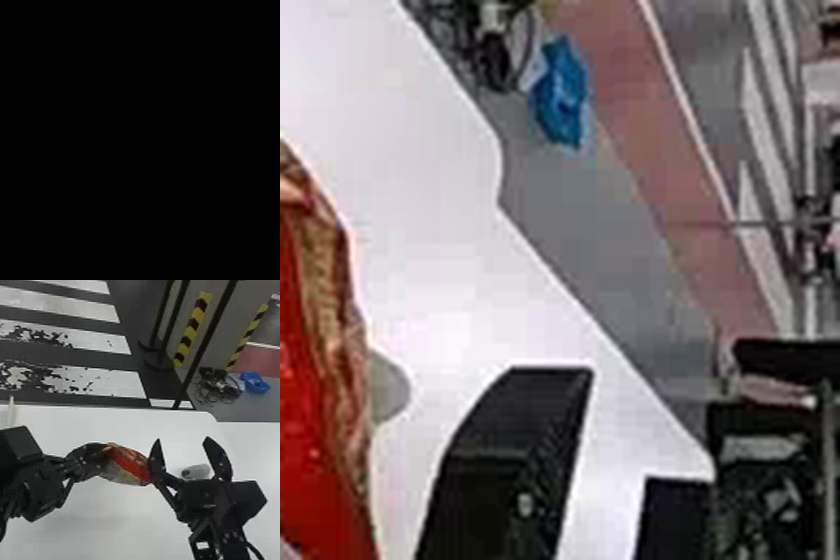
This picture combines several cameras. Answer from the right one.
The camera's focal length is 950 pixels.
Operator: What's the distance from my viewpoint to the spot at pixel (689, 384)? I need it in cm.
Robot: Looks like 467.2 cm.
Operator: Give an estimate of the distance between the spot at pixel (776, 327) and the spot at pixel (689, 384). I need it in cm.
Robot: About 262.7 cm, straight-line.
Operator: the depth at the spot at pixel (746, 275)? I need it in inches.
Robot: Estimated at 240.3 in.
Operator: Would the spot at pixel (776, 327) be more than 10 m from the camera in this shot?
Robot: no
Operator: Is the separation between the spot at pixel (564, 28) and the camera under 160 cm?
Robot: no
